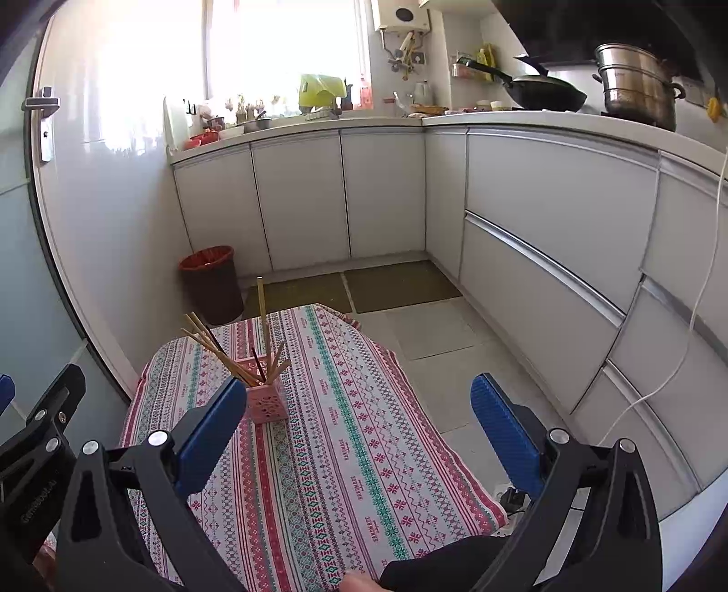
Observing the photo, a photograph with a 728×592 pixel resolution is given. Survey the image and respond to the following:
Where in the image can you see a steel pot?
[637,86]

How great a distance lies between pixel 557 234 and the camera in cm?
54.5

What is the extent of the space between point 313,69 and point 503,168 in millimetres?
1446

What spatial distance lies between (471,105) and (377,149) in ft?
2.40

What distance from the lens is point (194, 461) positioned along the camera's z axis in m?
0.07

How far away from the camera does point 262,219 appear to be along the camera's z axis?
1224 mm

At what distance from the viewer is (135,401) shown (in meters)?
0.47

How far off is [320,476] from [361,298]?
94.9cm

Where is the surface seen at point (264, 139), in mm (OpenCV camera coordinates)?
(-413, -703, 1029)

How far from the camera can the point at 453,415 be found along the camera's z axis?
0.71 meters

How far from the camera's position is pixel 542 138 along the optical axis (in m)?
0.49

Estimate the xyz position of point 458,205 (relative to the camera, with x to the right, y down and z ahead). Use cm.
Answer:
(39.2, -37.9, 101.8)

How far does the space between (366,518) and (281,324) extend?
0.49 m

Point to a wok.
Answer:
(546, 93)

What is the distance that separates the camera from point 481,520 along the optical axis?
0.27 meters

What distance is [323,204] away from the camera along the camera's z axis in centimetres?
124.5

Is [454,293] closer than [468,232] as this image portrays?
No

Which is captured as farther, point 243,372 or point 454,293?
point 454,293

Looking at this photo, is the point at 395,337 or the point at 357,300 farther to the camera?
the point at 357,300

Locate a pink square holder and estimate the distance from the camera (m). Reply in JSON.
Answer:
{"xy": [267, 405], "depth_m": 0.430}

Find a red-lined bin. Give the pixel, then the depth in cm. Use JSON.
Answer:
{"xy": [211, 283], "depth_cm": 105.2}
